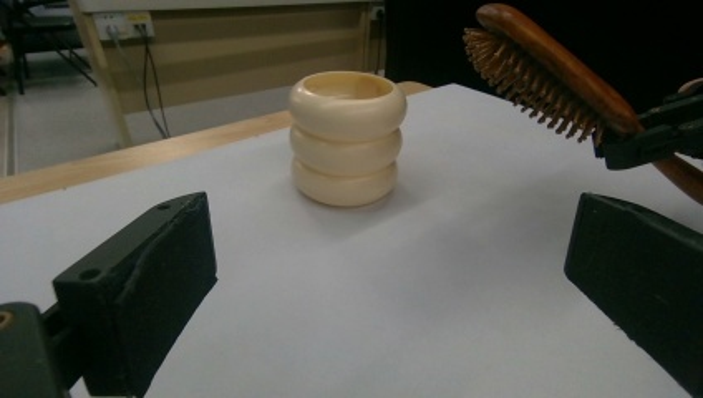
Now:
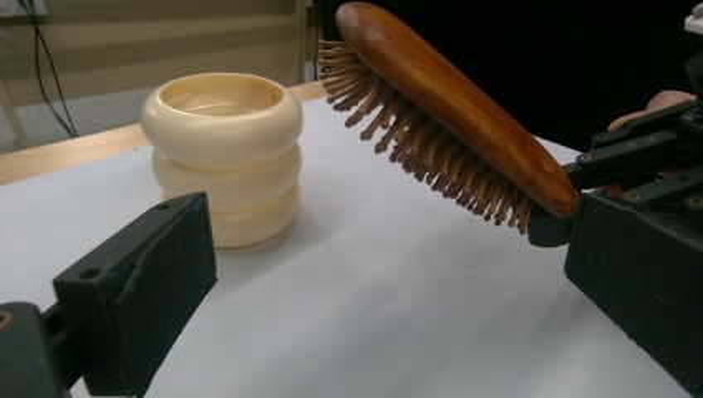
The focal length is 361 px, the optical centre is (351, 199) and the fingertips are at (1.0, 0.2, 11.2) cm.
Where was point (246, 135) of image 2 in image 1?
[370, 114]
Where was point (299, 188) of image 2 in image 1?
[396, 166]
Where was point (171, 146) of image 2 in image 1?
[312, 123]
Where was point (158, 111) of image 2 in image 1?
[301, 98]
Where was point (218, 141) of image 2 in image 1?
[349, 119]
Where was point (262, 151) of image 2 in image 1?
[380, 128]
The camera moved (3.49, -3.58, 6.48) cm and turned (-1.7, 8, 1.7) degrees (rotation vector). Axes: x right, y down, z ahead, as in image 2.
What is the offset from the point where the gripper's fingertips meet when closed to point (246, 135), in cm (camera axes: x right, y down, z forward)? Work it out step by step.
Same point in image 1: (370, 114)
Lens distortion: small
Without the rotation = (370, 114) rotated by (1.7, -8, -1.7) degrees = (317, 103)
Parallax in x = 317 - 246 = 71 px
Pixels from centre = 317 - 351 = -34 px
Depth = (focal length * move right - pixels from centre * move ahead) / parallax = (361 * 3.49 - (-34) * 6.48) / 71 = (1259.89 - (-220.32)) / 71 = 1480.21 / 71 = 20.8 cm
Right of the camera = (x - centre x) * depth / focal length = (246 - 351) * 20.8 / 361 = -6.0 cm
Down from the camera = (y - centre y) * depth / focal length = (135 - 199) * 20.8 / 361 = -3.7 cm
Offset = (right, down, depth) - fingertips = (-6.0, -3.7, 20.8) - (1.0, 0.2, 11.2) = (-7.0, -3.9, 9.6) cm
Between the fingers? no
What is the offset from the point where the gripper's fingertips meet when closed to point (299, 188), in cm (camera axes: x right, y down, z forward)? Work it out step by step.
Same point in image 1: (396, 166)
Lens distortion: small
Without the rotation = (396, 166) rotated by (1.7, -8, -1.7) degrees = (344, 155)
Parallax in x = 344 - 299 = 45 px
Pixels from centre = 344 - 351 = -7 px
Depth = (focal length * move right - pixels from centre * move ahead) / parallax = (361 * 3.49 - (-7) * 6.48) / 45 = (1259.89 - (-45.36)) / 45 = 1305.25 / 45 = 29.0 cm
Right of the camera = (x - centre x) * depth / focal length = (299 - 351) * 29.0 / 361 = -4.2 cm
Down from the camera = (y - centre y) * depth / focal length = (188 - 199) * 29.0 / 361 = -0.9 cm
Offset = (right, down, depth) - fingertips = (-4.2, -0.9, 29.0) - (1.0, 0.2, 11.2) = (-5.2, -1.1, 17.8) cm
Between the fingers? no
